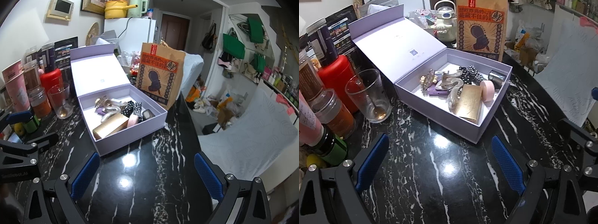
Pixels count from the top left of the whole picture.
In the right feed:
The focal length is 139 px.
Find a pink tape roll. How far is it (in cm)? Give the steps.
Pixel: (488, 91)
Opposite edges: (486, 79), (489, 102)
Size in the image = √((489 - 486)² + (102 - 79)²) = 23 px
Real size ≈ 5.1 cm
Distance from the camera = focal length · real size / size in the image = 139 · 5.1 / 23 = 30.8 cm
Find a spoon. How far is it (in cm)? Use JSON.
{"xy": [368, 96], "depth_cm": 25.4}
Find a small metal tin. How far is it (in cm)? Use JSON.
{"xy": [496, 76], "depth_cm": 32.8}
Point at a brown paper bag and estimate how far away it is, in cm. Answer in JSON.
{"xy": [481, 28], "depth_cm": 36.7}
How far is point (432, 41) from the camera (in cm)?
43.3
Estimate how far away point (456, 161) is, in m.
0.235
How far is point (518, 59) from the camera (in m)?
1.748
